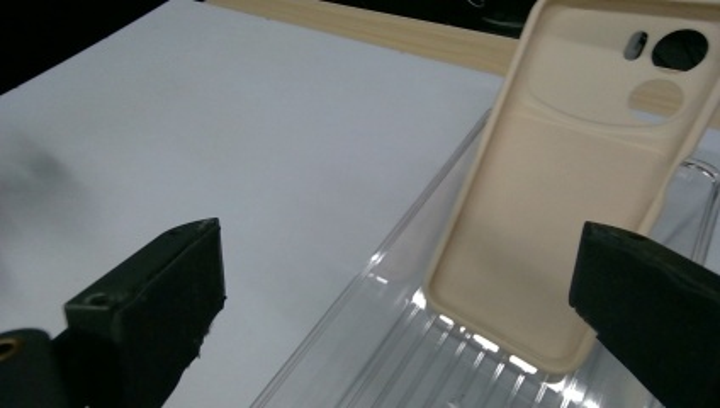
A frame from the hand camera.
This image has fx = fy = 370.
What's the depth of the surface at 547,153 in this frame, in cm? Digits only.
18.1
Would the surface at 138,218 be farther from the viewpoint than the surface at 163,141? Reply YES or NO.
NO
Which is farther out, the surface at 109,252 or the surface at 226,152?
surface at 226,152
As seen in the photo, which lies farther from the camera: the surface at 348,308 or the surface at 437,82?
surface at 437,82
